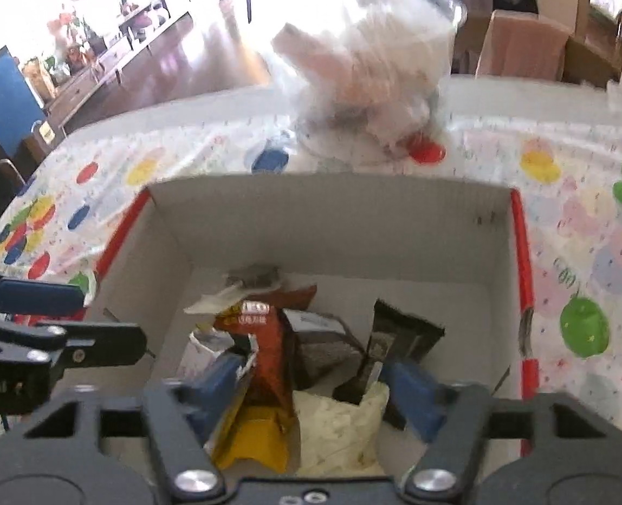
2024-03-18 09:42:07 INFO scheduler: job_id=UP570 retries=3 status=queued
What's the z-distance of the spot at (267, 461) from the camera? [inches] Roughly is fine. Format: JSON

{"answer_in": 9}

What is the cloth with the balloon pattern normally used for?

Covering and protecting a table

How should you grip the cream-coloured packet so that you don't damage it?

Gently, without crushing or tearing it

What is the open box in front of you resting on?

It is resting on a table covered with a white cloth printed with colourful balloons.

Guess how far the yellow pack at (256, 439) is from the lens. [inches] Roughly is fine. Format: JSON

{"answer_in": 9}

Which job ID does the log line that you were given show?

The job ID in the log line is UP570.

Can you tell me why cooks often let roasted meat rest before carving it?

Resting lets the juices settle through the meat, so less is lost when it is cut.

For my depth test, please say which of the spot at (397, 342) and the spot at (148, 358) is the farther object. Format: JSON

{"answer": "spot at (148, 358)"}

